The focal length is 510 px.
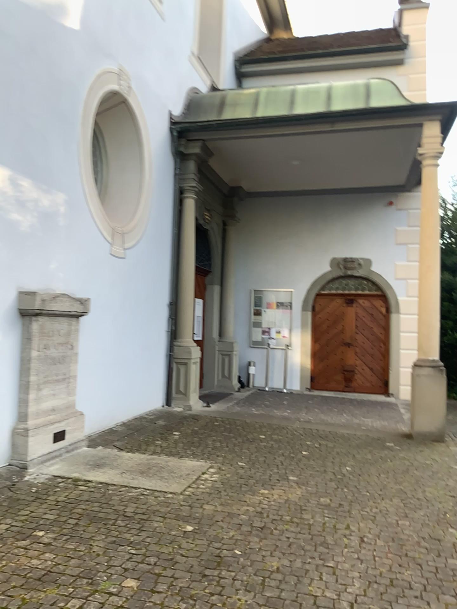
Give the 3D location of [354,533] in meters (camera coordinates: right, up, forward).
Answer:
(0.86, -1.59, 3.42)

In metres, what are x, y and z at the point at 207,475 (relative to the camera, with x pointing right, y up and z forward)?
(-0.19, -1.63, 4.63)

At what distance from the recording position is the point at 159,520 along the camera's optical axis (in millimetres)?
3521

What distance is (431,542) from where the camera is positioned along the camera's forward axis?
131 inches

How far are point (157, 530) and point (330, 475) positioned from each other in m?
2.09

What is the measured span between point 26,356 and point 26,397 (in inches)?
15.1

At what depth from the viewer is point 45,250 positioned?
4973 mm

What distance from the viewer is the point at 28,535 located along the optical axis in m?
3.18

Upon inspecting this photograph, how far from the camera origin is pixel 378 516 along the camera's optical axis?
3.77 meters

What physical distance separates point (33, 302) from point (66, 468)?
1.58 metres

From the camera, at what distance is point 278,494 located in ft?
13.9

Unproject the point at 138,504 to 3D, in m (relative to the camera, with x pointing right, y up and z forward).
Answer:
(-0.68, -1.57, 3.83)

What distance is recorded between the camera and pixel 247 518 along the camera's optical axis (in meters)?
3.63

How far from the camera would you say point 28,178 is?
4.73 metres

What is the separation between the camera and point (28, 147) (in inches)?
186
